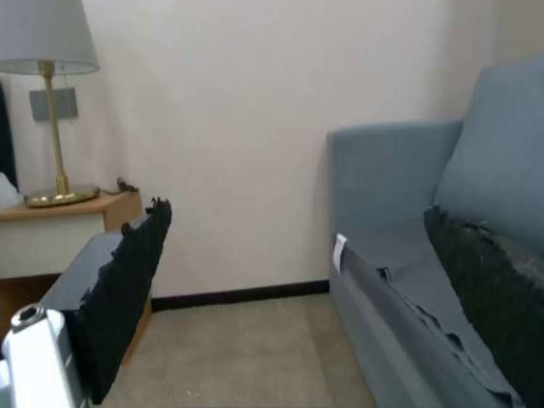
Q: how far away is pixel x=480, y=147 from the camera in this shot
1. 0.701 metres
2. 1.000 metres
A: 2. 1.000 metres
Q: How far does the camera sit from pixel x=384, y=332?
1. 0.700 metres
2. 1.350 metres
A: 1. 0.700 metres
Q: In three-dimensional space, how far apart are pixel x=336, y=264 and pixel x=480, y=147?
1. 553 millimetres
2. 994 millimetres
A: 1. 553 millimetres
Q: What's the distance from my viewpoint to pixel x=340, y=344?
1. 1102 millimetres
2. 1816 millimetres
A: 1. 1102 millimetres
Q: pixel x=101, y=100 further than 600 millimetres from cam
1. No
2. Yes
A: 2. Yes
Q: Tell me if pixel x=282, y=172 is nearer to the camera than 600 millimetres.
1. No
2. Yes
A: 1. No
